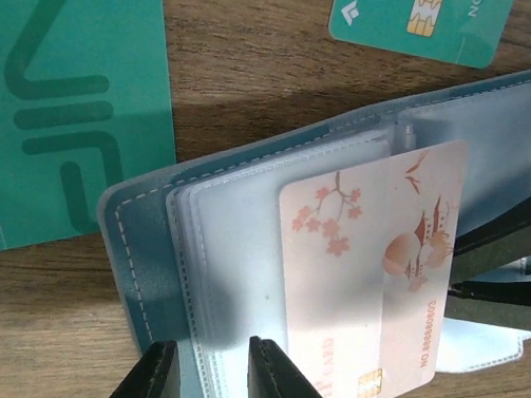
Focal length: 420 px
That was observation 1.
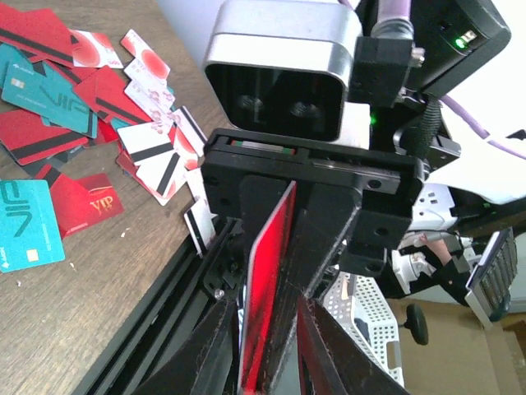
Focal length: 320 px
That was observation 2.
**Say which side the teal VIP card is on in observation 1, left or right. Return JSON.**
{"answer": "left"}

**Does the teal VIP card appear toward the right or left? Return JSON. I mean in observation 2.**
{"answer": "left"}

